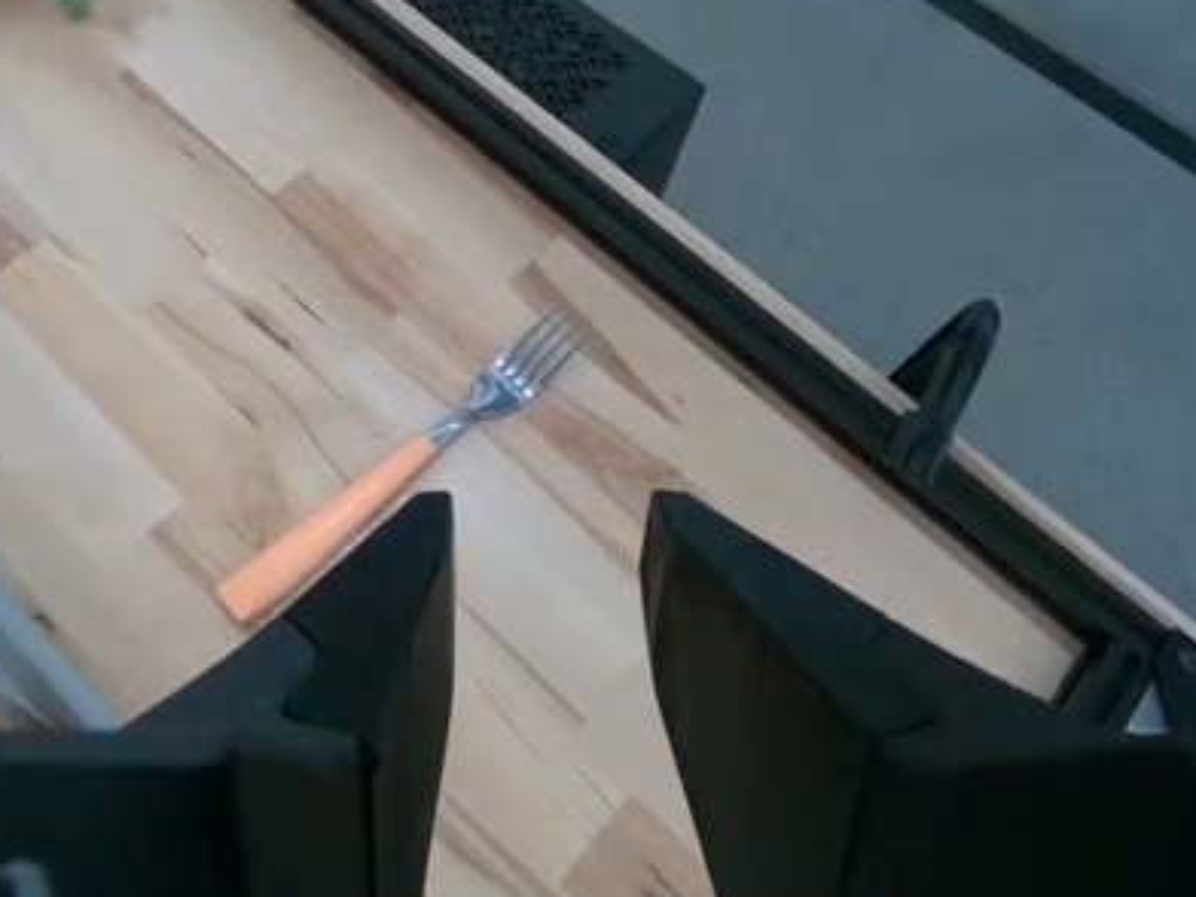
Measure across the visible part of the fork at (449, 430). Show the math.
Physical size ≈ 20.6 cm
Opposite edges: (229, 613), (577, 325)
Apparent size = √((577 - 229)² + (613 - 325)²) = 452 px
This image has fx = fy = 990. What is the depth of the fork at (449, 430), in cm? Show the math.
Depth = focal length × physical size / apparent size = 990 × 20.6 / 452 = 45.1 cm
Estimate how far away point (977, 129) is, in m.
1.664
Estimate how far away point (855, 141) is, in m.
1.635
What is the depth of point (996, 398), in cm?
143.6
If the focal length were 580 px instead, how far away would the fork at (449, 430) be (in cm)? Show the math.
Depth = focal length × physical size / apparent size = 580 × 20.6 / 452 = 26.4 cm
